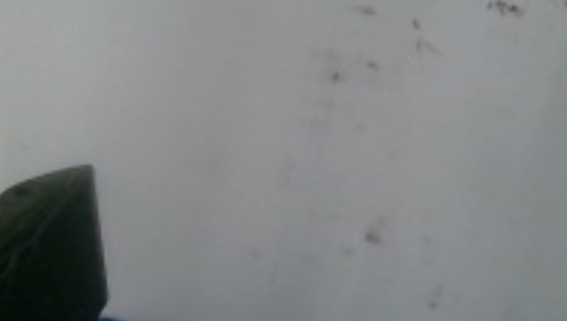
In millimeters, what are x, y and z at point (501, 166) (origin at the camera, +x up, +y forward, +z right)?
(-2, 274, 96)

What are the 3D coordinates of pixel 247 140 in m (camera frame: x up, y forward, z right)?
(0.010, 0.296, -0.017)

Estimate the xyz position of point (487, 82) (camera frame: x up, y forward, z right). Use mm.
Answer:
(34, 270, 88)

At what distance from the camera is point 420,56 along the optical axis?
274 millimetres

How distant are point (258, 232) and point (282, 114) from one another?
0.192 ft

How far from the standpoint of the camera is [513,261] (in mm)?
280

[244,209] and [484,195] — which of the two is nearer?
[484,195]

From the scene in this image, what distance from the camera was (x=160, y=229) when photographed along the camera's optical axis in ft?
1.027

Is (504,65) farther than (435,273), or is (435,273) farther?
(435,273)

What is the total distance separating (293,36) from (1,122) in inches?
6.18

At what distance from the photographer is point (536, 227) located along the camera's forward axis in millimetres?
276

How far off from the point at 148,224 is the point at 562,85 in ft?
0.663

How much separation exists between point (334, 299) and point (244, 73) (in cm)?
11.5

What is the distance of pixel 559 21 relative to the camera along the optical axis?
26.0cm

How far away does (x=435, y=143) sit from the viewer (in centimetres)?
27.9

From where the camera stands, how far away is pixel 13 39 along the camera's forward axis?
0.312 meters

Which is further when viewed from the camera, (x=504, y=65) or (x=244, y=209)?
(x=244, y=209)

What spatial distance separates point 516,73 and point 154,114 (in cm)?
16.6

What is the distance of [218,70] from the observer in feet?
0.962

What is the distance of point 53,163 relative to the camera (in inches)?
12.59

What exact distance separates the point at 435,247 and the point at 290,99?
9.5 centimetres
